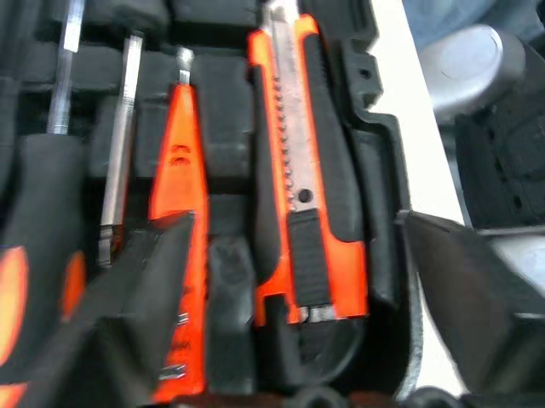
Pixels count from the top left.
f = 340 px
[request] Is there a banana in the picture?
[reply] No, there is no banana in the picture.
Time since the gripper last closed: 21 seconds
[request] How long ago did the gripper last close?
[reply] 21 seconds ago
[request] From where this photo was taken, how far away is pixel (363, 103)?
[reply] 12.5 cm.
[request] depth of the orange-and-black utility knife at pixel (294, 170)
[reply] 11.9 cm.
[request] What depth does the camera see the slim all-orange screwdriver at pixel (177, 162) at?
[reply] 11.2 cm.
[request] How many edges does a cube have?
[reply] Twelve edges
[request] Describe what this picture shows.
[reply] Orange and black hand tools, including a utility knife, lie in a black molded case, with dark gripper fingers in the foreground.
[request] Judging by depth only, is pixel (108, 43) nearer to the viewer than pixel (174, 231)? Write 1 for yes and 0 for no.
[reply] 0
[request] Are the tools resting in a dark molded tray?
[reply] Yes, the tools sit in a black molded tray.
